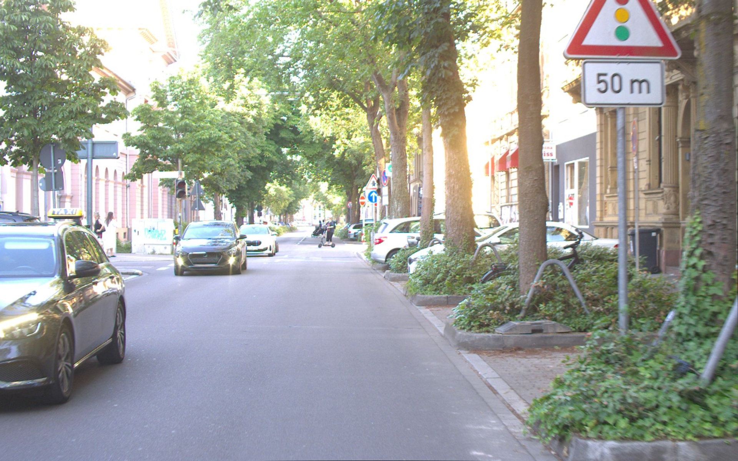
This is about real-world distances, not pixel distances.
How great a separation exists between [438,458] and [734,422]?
186 cm

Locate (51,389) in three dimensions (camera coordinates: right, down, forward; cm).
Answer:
(-243, 126, 1017)

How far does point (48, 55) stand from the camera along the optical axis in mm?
29350

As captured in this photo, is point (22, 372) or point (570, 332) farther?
point (570, 332)

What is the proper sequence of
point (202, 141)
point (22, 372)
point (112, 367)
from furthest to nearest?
point (202, 141), point (112, 367), point (22, 372)

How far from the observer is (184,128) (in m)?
58.0

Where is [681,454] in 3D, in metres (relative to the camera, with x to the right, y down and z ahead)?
(1.79, 1.29, 7.50)

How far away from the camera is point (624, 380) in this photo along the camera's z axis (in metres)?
8.70

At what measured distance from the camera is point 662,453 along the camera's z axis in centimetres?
749

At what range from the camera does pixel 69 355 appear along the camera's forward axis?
10.6 m

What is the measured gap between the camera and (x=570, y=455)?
8181 millimetres

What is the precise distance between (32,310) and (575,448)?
449cm

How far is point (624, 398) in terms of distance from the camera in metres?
7.98

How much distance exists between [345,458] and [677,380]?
2.18 metres

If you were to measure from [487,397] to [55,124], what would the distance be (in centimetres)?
1959

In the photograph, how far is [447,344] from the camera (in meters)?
16.0

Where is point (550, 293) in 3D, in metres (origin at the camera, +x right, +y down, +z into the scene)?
(2.17, 0.79, 15.56)

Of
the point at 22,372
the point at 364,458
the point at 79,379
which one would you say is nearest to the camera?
the point at 364,458

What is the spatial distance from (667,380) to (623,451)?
1.06 metres

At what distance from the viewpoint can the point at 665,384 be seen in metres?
8.52

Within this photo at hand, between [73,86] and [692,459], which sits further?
[73,86]

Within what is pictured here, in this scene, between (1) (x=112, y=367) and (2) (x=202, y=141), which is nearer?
(1) (x=112, y=367)

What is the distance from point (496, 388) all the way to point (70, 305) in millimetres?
3902
